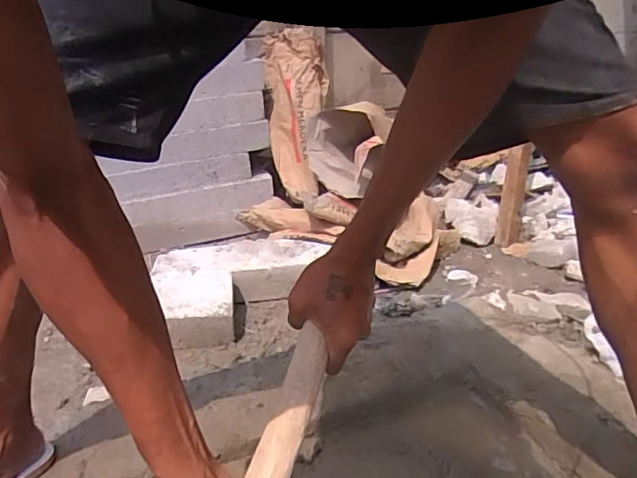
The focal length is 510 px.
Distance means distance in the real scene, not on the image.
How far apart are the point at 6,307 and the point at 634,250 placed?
2.267 feet

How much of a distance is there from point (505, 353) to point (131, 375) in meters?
0.808

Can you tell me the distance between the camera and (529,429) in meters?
0.857

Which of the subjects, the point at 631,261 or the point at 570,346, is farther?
the point at 570,346

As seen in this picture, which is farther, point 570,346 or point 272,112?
point 272,112

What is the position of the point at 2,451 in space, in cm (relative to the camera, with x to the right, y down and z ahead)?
(-43.2, 29.0, 67.3)

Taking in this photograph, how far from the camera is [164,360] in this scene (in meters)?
0.394

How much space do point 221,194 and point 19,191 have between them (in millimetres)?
1398

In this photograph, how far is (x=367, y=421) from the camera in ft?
2.752

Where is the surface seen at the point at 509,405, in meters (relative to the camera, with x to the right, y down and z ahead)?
(0.323, 0.283, 0.890)

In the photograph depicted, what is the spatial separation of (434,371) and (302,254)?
561mm

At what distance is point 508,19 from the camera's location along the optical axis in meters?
0.375

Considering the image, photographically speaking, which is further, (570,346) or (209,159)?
(209,159)

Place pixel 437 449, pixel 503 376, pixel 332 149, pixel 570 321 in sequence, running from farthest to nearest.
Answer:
pixel 332 149 → pixel 570 321 → pixel 503 376 → pixel 437 449

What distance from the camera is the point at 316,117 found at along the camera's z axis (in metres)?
1.648

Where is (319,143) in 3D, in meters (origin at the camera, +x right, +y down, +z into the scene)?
(0.001, -0.308, 1.649)

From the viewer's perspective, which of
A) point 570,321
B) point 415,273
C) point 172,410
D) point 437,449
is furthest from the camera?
point 415,273

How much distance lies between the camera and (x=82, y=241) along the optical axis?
353 mm

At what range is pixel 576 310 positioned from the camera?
46.62 inches

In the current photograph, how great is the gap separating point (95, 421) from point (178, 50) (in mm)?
632

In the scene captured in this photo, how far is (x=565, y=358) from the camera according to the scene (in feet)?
3.165

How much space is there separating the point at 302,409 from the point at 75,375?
0.844 m

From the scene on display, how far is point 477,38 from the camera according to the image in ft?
1.259
